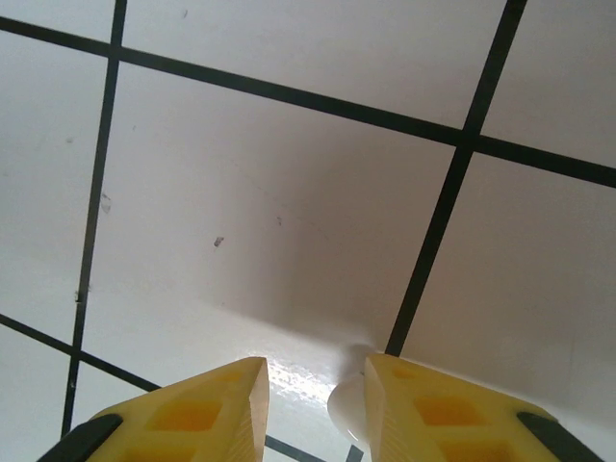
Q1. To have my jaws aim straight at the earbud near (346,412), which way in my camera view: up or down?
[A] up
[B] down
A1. [B] down

